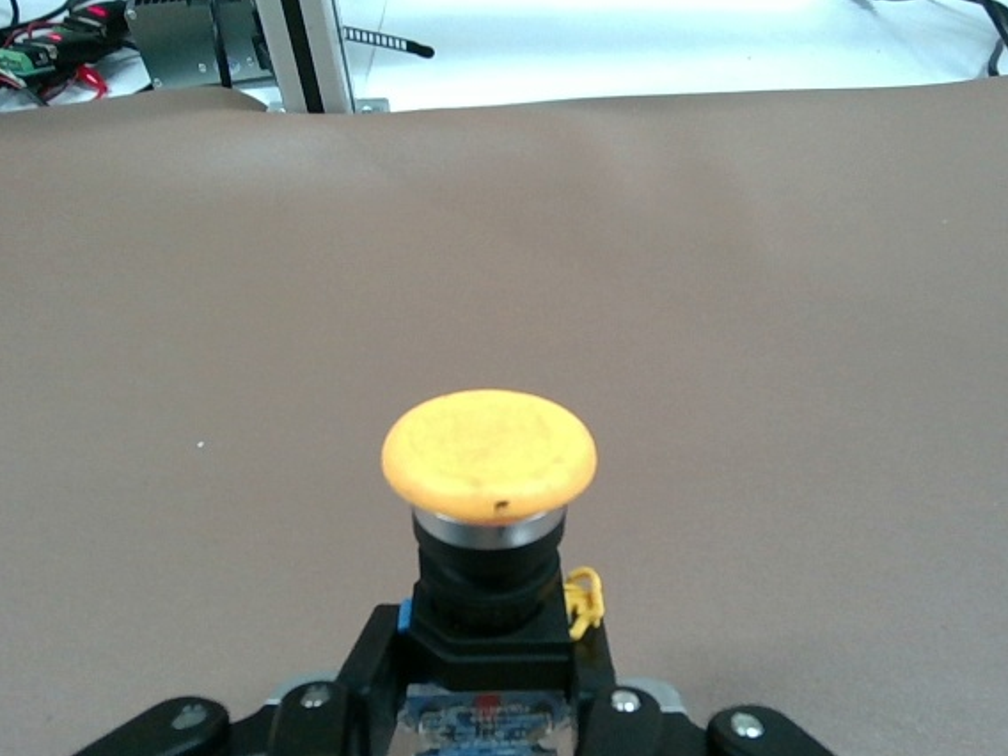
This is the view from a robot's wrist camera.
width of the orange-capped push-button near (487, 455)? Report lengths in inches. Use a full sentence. To fit around the orange-capped push-button near (487, 455), the fingers should spread 1.5 in.
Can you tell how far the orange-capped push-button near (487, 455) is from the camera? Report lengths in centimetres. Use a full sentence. The distance from the camera to the orange-capped push-button near (487, 455) is 12.0 cm.
